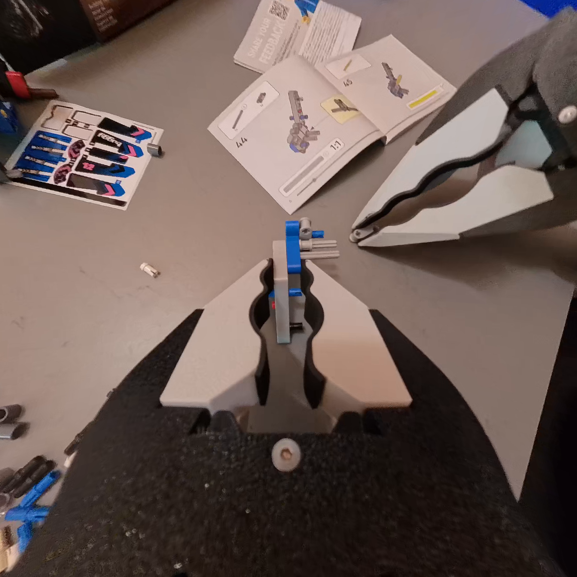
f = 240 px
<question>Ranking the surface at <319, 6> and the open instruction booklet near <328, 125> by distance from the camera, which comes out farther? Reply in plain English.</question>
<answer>Between the open instruction booklet near <328, 125> and the surface at <319, 6>, the one that lies farther from the camera is the surface at <319, 6>.</answer>
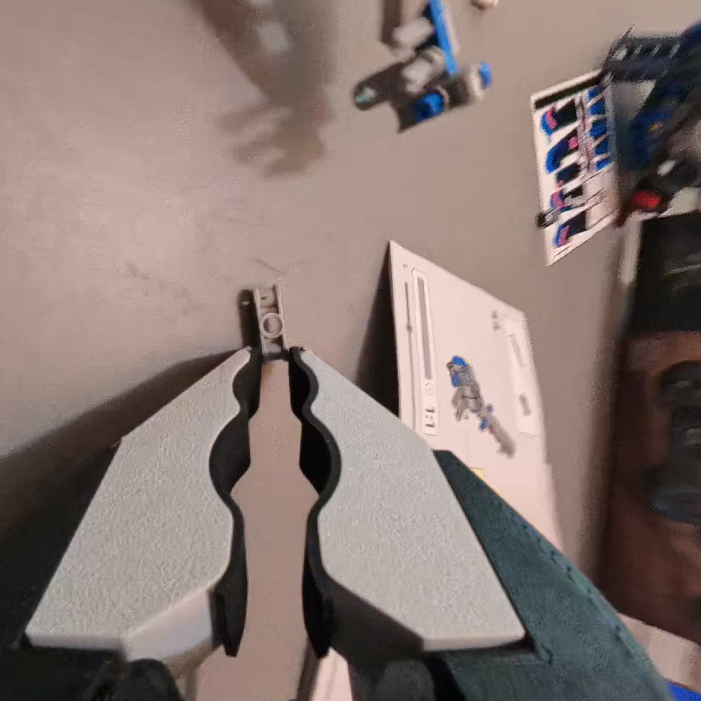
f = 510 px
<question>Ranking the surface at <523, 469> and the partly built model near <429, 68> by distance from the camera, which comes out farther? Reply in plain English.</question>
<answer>Between the partly built model near <429, 68> and the surface at <523, 469>, the one that lies farther from the camera is the surface at <523, 469>.</answer>
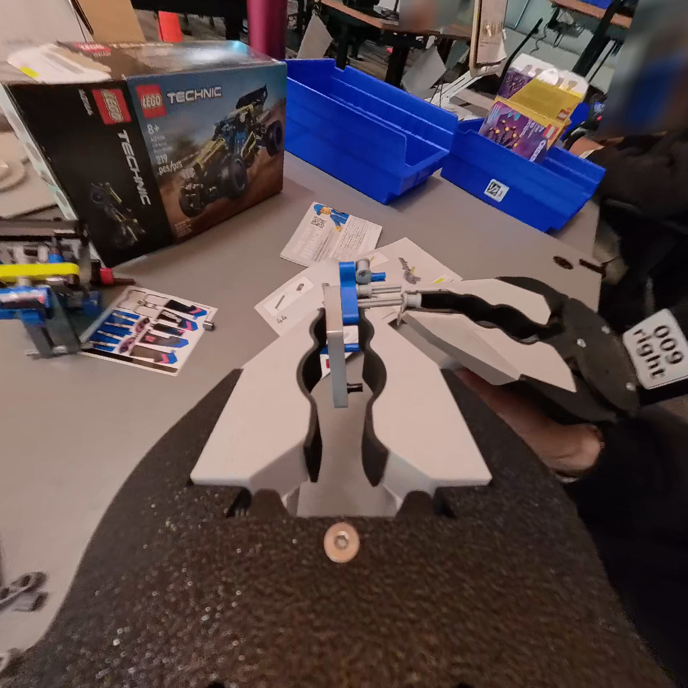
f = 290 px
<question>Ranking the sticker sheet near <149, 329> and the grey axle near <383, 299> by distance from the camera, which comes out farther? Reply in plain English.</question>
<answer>Between the grey axle near <383, 299> and the sticker sheet near <149, 329>, the one that lies farther from the camera is the sticker sheet.</answer>
